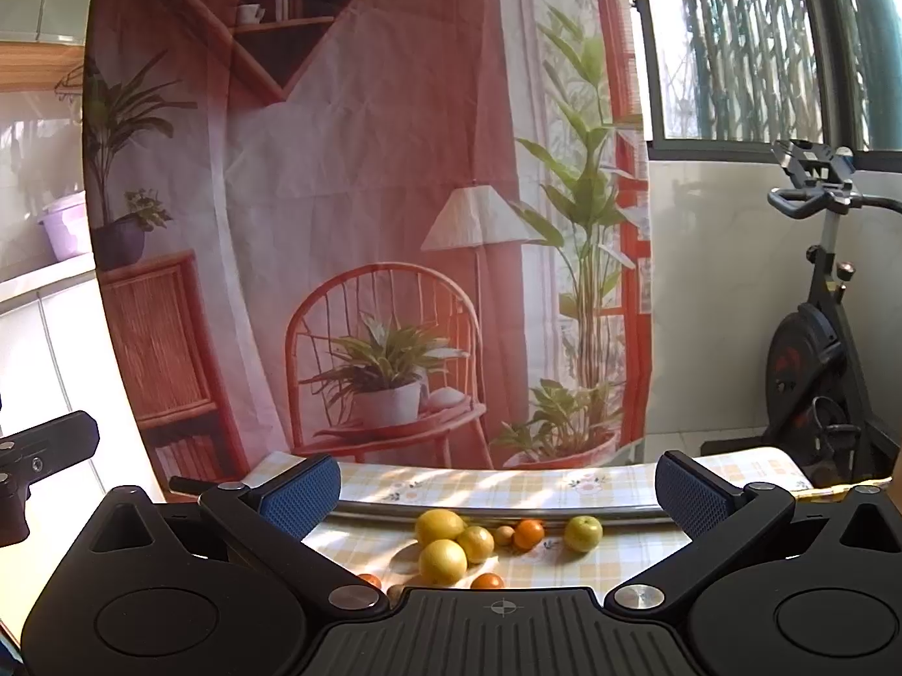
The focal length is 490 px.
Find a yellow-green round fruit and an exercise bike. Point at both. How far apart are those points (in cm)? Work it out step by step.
Yellow-green round fruit: pixel (435, 525), depth ≈ 55.8 cm
Exercise bike: pixel (824, 425), depth ≈ 80.7 cm
Gap across the image ≈ 73.6 cm
Depth gap = 80.7 - 55.8 = 24.9 cm
Straight-line distance = √(gap across the image² + depth gap²) = √(73.6² + 24.9²) = 77.7 cm
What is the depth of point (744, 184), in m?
1.38
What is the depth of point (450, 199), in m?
0.89
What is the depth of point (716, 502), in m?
0.09
